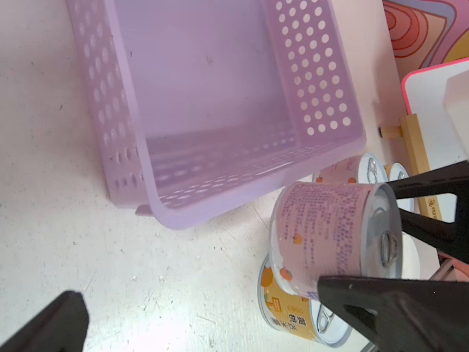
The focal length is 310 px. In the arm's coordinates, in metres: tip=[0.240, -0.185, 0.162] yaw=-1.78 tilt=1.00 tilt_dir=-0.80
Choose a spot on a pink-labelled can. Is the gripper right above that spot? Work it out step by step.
Pink-labelled can: pixel (335, 230)
Spot straight below the gripper: (81, 273)
Gap right in the image ~ 0.095 m
Gap up in the image ~ 0.023 m
Image right, in the arm's axes = (cos(yaw), sin(yaw)) = (cos(-1.78), sin(-1.78)) = (-0.208, -0.978)
Image up, in the arm's axes = (-sin(yaw), cos(yaw)) = (0.978, -0.208)
Move = gap right * image right + gap up * image up = 0.095 * (-0.208, -0.978) + 0.023 * (0.978, -0.208) = (0.003, -0.098) m
Target = tip + move = (0.240, -0.185) + (0.003, -0.098) = (0.243, -0.283) m
Distance to move = sqrt(0.003**2 + (-0.098)**2) = 0.098 m
Lined up (within 0.02 m)? 0.098 >= 0.02, so no
